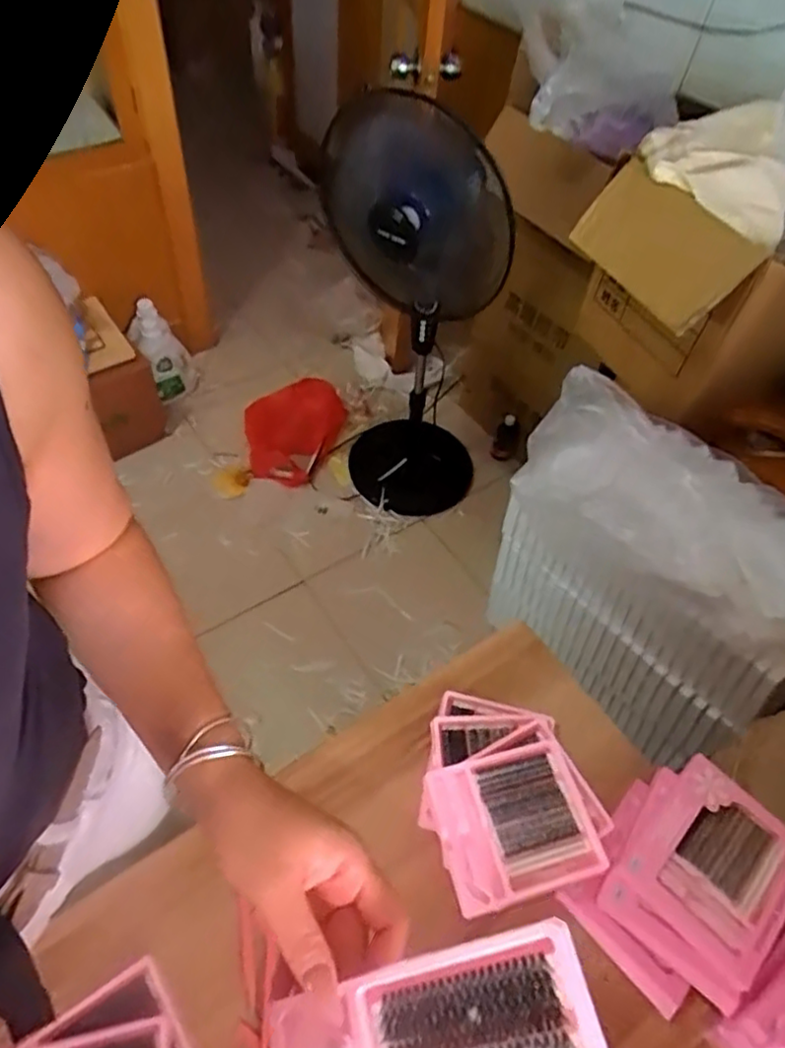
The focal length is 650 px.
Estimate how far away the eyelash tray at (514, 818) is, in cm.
68.5
